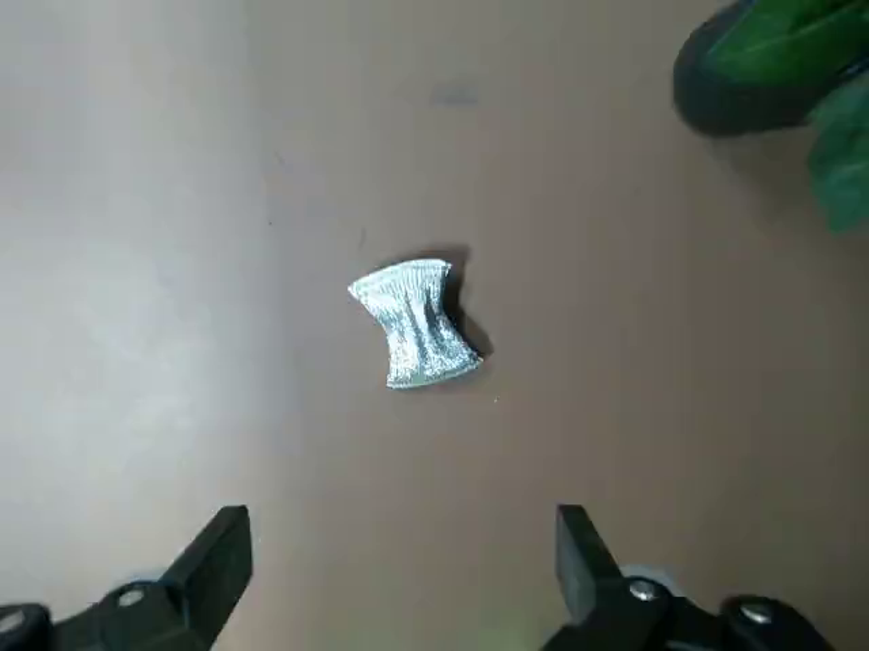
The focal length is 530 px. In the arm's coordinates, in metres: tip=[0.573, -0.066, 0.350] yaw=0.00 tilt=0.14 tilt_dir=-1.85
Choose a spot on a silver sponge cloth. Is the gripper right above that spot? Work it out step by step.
Silver sponge cloth: pixel (414, 323)
Spot straight below the gripper: (441, 299)
Gap right in the image ≈ -0.024 m
Gap up in the image ≈ -0.022 m
Image right, in the arm's axes = (cos(yaw), sin(yaw)) = (cos(0.00), sin(0.00)) = (1.000, 0.000)
Image up, in the arm's axes = (-sin(yaw), cos(yaw)) = (0.000, 1.000)
Move = gap right × image right + gap up × image up = -0.024 × (1.000, 0.000) + (-0.022) × (0.000, 1.000) = (-0.024, -0.022) m
Goal = tip + move = (0.573, -0.066) + (-0.024, -0.022) = (0.549, -0.088) m
Length of the move = √((-0.024)² + (-0.022)²) = 0.033 m
Lined up (within 0.02 m)? 0.033 ≥ 0.02, so no
